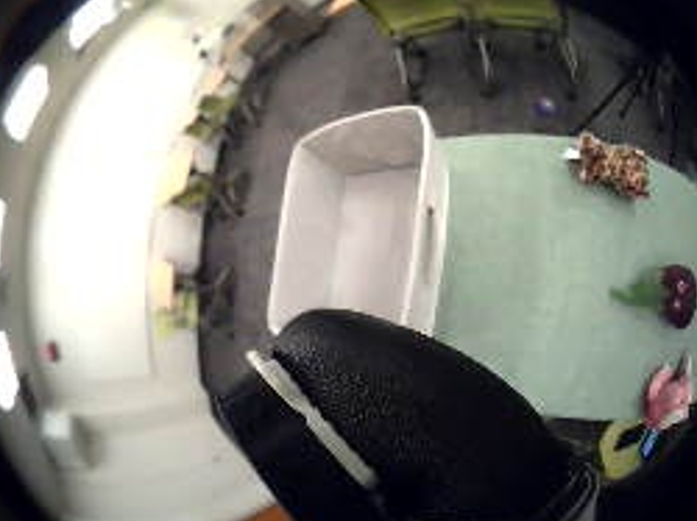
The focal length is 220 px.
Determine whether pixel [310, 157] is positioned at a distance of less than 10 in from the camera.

nope

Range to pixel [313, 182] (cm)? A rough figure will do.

Approximately 41 cm.

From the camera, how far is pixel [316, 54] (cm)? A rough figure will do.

The camera is 178 cm from pixel [316, 54].

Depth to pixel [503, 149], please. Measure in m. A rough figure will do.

Around 0.30 m.

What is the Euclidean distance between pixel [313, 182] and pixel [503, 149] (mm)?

They're about 361 mm apart.

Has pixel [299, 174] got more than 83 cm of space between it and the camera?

nope

